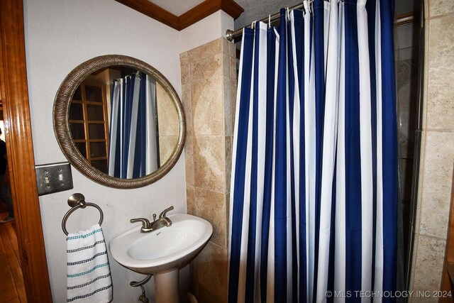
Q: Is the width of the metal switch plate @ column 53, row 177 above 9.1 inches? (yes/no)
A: no
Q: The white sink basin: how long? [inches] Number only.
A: 16.5
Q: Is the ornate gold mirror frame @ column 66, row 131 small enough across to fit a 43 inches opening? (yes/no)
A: yes
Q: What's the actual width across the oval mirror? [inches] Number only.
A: 22.6
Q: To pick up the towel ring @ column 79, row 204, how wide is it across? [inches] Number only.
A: 5.7
